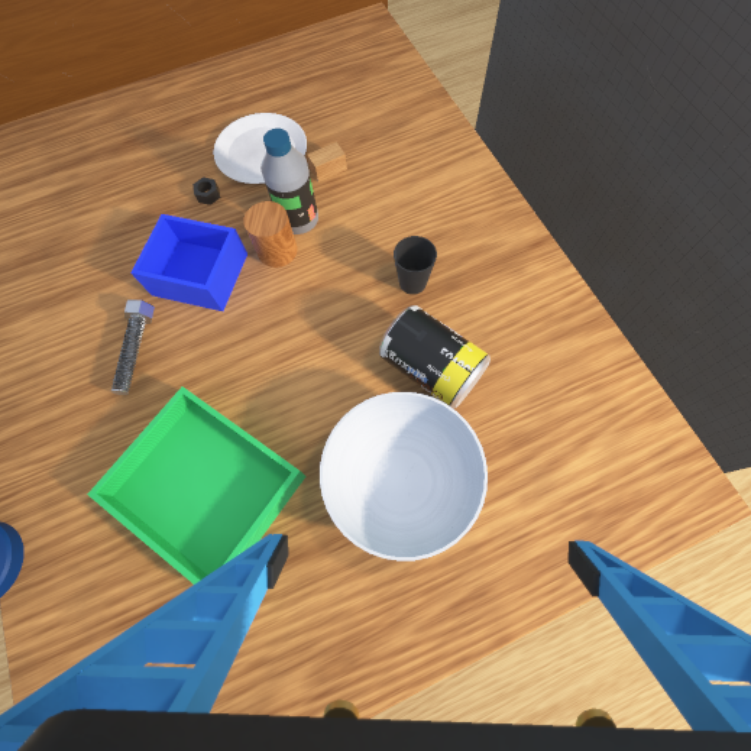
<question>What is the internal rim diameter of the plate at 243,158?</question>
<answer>137 millimeters</answer>
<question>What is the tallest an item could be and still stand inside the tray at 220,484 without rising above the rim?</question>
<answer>32 millimeters</answer>
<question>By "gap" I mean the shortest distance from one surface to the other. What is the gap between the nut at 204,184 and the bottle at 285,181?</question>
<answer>94 millimeters</answer>
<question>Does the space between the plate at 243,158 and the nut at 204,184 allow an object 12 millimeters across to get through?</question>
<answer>yes</answer>
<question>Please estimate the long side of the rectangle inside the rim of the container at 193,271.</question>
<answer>91 millimeters</answer>
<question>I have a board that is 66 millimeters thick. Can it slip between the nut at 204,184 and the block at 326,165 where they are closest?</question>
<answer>yes</answer>
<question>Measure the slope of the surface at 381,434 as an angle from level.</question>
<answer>42°</answer>
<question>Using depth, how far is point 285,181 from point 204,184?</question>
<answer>183 millimeters</answer>
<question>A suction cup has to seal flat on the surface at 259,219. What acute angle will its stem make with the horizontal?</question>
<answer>90°</answer>
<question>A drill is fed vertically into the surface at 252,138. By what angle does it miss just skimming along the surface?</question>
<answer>90°</answer>
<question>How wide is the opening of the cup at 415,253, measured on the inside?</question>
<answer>49 millimeters</answer>
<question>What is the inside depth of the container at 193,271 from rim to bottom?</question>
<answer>47 millimeters</answer>
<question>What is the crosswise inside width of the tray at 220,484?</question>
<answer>134 millimeters</answer>
